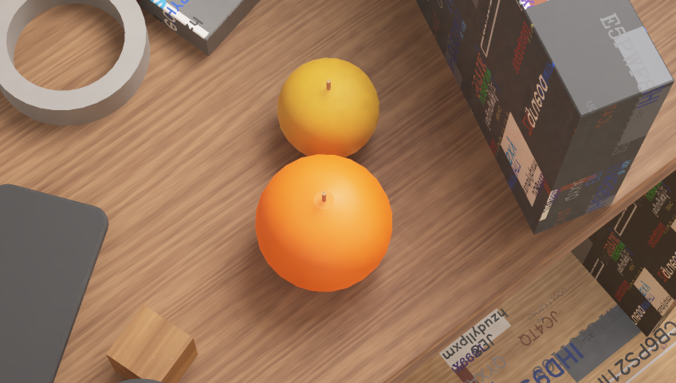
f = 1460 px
> what is distance between the block near <152, 349> and the point at <669, 251>
I need it in millimeters. Leave out the unit.
795
> Is it the point at <571, 34> or the point at <487, 93> that's closer to the camera?
point at <571, 34>
> Estimate the distance from the camera to the block near <152, 349>. I need it in millimeters. Leave out the unit.
847
> Which sits further from the lens, the point at <669, 251> or the point at <359, 192>?
point at <669, 251>
> Report the depth value at the point at <194, 18>. I need it in millimeters. Leave out the unit.
942
> Depth reading at the point at <625, 143> (millimeters)? Leave out the unit.
820
> Range to the point at <62, 344> (millimeters)? Leave out the unit.
877
